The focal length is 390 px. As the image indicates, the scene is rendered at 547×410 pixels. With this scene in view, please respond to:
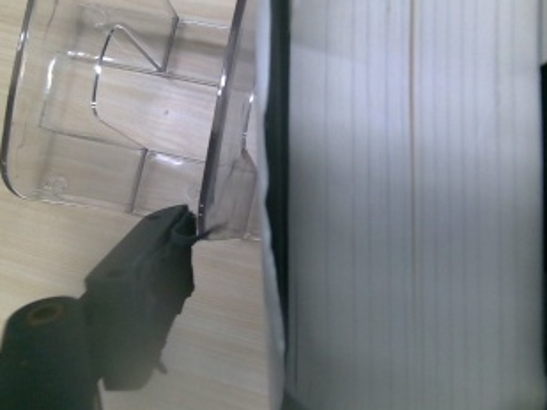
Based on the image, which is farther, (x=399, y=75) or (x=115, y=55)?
(x=115, y=55)

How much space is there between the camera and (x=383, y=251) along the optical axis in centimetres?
6.7

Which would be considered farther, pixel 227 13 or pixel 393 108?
pixel 227 13

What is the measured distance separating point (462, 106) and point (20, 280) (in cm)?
30.9

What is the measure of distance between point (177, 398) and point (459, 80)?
26.9 cm

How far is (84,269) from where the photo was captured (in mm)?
274

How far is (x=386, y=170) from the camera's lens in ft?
0.219

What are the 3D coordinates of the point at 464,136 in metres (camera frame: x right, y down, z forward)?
(0.033, -0.012, 0.065)

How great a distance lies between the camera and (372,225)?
0.067m

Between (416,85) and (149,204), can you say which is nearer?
(416,85)

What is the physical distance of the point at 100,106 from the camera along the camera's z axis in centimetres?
27.8

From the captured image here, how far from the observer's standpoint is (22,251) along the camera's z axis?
278 mm

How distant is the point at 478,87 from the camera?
2.58 inches

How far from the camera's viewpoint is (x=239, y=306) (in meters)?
0.262

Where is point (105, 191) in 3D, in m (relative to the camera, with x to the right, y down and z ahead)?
(-0.119, -0.009, 0.275)

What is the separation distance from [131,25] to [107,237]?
0.153 m

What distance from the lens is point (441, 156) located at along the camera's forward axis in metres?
0.066

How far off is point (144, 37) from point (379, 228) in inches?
10.55

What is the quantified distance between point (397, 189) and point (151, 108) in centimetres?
24.3

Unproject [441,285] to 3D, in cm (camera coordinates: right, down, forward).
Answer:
(2.9, 1.4, 6.6)

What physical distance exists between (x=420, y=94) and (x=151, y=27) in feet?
0.860
